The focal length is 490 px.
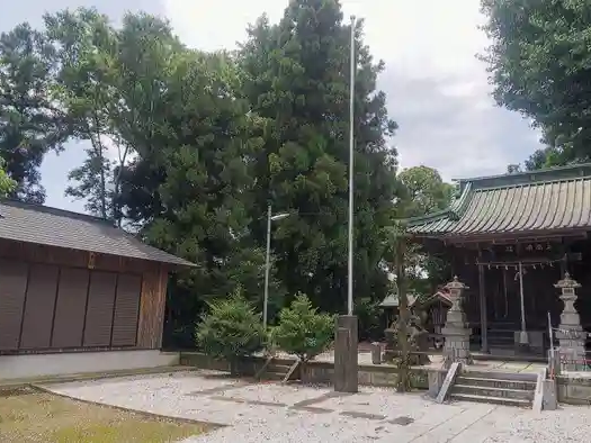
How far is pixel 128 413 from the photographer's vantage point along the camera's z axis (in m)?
8.90

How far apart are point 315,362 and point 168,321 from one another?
834 cm

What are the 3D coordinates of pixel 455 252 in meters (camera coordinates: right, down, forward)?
(5.29, 1.02, 15.83)

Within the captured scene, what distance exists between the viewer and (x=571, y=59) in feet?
24.8

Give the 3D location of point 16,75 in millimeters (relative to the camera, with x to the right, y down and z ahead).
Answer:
(-12502, -6548, 22613)

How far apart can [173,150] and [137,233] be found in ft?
13.0

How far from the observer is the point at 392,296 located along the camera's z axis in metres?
23.0

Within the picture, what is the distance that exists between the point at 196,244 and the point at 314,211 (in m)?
5.05

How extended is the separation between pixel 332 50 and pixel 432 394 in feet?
51.2

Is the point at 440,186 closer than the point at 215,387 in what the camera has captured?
No

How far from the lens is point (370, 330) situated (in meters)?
22.8

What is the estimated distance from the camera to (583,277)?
46.5 ft

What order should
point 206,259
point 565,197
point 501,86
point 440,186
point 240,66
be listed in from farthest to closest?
point 440,186 > point 240,66 > point 206,259 > point 565,197 > point 501,86

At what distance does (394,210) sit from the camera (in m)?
22.0

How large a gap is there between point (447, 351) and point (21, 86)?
21584 millimetres

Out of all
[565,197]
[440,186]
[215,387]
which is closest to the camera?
[215,387]

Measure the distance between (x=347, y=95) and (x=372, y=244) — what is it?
652 cm

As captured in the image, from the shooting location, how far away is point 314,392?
10876 mm

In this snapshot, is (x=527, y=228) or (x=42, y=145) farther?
(x=42, y=145)

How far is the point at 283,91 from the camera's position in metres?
20.8

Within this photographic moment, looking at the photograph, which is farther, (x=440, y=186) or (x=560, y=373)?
(x=440, y=186)

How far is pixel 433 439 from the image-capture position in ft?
22.4

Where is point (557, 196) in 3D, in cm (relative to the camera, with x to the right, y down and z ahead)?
(841, -81, 1514)
